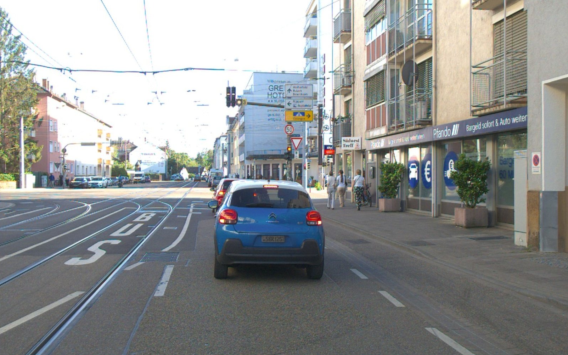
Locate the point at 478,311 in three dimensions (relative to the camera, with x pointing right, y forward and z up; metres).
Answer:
(2.33, 6.80, -1.52)

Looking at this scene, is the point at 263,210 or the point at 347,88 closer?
the point at 263,210

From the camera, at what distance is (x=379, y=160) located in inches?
1010

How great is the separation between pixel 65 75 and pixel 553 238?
19226mm

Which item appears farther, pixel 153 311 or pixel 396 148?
pixel 396 148

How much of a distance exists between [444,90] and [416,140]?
2055 mm

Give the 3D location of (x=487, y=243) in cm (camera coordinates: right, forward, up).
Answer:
(438, 1228, -136)

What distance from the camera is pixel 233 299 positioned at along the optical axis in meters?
7.49

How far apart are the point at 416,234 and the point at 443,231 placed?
0.87 metres

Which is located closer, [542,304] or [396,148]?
[542,304]

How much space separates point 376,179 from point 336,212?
126 inches

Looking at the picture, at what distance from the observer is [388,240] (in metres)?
13.7

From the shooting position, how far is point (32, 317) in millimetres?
6188

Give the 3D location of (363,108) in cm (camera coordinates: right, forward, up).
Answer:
(393, 2838, 325)

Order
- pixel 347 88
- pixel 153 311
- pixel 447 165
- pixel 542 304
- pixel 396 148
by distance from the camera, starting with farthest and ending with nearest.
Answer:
1. pixel 347 88
2. pixel 396 148
3. pixel 447 165
4. pixel 542 304
5. pixel 153 311

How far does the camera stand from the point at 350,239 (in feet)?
48.1

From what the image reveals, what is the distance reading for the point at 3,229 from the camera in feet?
56.4

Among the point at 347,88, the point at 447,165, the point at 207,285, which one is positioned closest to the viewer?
the point at 207,285

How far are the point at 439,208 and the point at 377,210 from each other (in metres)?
4.74

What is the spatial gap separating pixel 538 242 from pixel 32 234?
41.5ft

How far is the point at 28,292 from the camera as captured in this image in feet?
25.1

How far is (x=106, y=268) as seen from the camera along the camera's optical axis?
9.63 m

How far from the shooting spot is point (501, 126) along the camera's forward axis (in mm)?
14250
